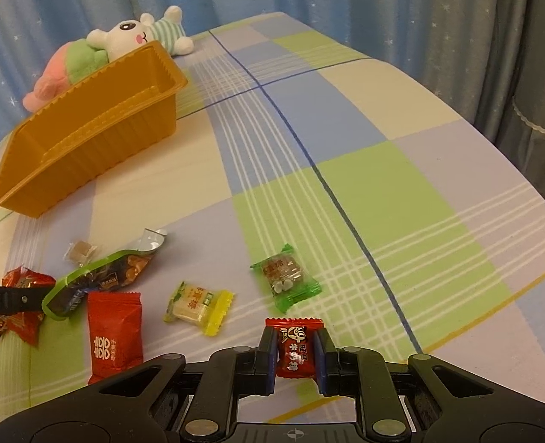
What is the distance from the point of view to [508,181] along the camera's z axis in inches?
8.62

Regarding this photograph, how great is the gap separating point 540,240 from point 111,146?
1.340 feet

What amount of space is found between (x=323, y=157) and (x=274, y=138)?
58mm

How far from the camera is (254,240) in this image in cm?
23.1

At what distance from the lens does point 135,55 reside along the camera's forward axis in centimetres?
40.6

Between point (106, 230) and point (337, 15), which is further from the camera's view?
point (337, 15)

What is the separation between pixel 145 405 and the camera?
5.9 centimetres

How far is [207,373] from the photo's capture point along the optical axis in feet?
0.249

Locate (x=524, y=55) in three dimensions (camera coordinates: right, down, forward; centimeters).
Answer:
(88.2, -64.7, 77.3)

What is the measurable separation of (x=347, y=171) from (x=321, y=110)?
10.3 centimetres

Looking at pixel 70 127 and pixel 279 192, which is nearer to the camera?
pixel 279 192

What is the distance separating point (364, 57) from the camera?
0.400 meters

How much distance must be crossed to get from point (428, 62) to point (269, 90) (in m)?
0.984

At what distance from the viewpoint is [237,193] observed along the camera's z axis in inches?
10.47

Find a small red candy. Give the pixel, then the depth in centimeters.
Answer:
(294, 348), 12.9 centimeters

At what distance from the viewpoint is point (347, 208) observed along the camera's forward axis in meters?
0.233

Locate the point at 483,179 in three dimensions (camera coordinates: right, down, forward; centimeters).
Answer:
(17.5, -4.1, 22.6)

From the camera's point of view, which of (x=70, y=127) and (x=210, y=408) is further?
(x=70, y=127)
